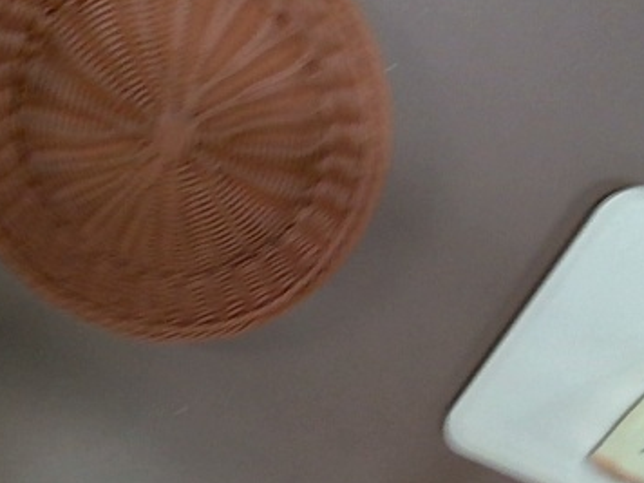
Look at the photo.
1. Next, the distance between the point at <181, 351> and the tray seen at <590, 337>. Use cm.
I'd say 34.0 centimetres.
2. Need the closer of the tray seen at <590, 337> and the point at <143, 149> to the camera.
It's the point at <143, 149>.
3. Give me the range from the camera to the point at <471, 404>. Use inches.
I'd say 23.9 inches.
